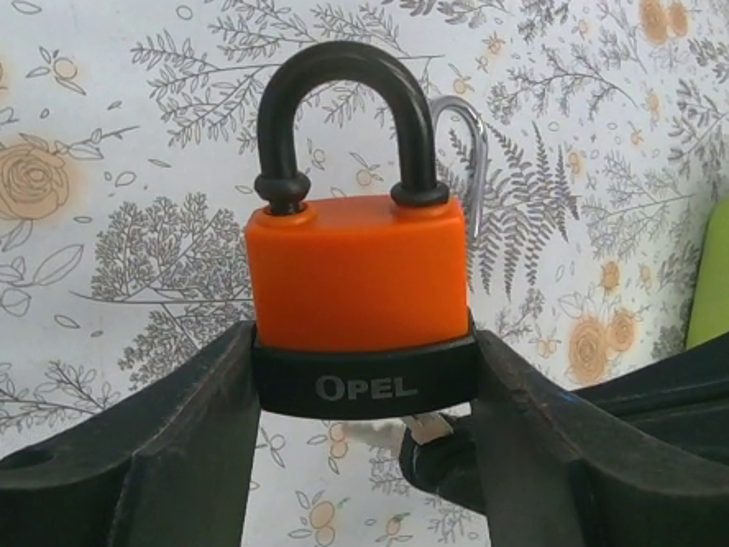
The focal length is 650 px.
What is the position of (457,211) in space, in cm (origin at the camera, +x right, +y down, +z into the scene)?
(1.7, -1.2, 11.9)

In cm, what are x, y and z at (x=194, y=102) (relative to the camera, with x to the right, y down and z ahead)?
(-6.9, -6.9, 26.1)

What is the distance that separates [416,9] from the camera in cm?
33.7

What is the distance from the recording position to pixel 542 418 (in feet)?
0.304

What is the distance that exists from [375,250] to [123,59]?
0.578 feet

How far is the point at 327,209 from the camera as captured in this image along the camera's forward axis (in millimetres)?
125

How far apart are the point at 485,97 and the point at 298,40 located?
12.3cm

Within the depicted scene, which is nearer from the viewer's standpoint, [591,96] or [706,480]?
[706,480]

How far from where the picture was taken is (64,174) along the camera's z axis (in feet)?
0.756

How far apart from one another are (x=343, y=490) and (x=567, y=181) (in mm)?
237

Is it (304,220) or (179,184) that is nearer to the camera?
(304,220)

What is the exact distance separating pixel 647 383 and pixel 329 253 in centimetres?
8.7

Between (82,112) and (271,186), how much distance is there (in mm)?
151

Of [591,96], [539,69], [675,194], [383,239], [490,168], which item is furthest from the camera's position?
[675,194]

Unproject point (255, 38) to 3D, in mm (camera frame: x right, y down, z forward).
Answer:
(-47, -102, 279)

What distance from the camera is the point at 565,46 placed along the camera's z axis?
41.4 centimetres

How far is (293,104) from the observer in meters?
0.113

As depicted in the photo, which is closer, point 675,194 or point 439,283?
point 439,283

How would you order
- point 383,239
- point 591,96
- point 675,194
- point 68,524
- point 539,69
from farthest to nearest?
point 675,194 > point 591,96 > point 539,69 > point 383,239 > point 68,524

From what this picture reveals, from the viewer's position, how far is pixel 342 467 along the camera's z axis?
296 mm

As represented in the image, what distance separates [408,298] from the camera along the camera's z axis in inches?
4.77

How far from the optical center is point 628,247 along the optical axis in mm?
446

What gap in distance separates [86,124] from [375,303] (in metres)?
0.166
